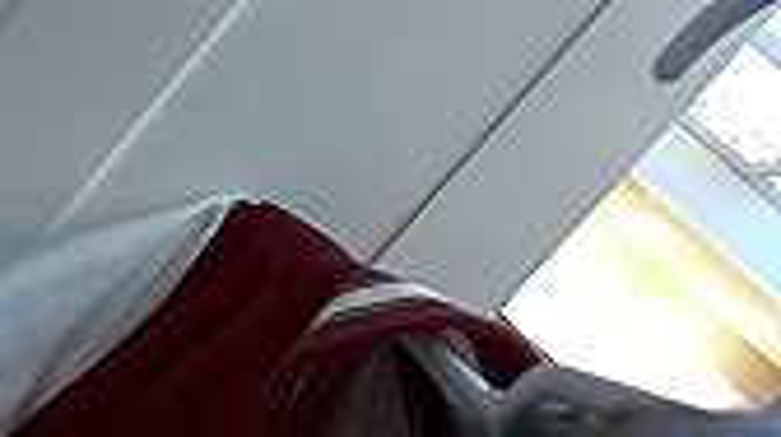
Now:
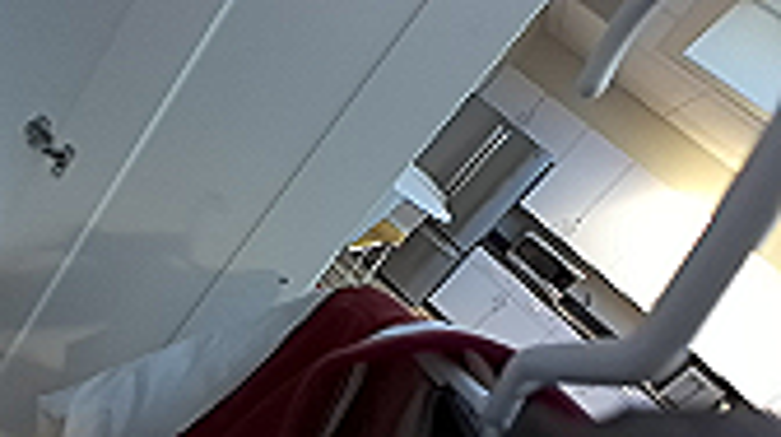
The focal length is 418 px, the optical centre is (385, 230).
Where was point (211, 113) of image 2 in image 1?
out of view
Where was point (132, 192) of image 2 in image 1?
out of view
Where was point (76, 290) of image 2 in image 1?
out of view
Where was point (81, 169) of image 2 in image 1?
out of view
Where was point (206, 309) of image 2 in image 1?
out of view
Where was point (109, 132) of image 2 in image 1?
out of view
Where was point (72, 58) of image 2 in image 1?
out of view
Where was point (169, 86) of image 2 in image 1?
out of view
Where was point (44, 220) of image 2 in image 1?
out of view
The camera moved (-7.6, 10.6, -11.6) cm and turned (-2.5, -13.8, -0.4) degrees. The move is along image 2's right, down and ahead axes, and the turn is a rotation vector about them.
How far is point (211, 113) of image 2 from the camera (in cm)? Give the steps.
Same point in image 1: out of view, so can't triangulate
Estimated depth ≈ 53.6 cm
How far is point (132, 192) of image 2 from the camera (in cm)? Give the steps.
Same point in image 1: out of view, so can't triangulate
Estimated depth ≈ 57.2 cm
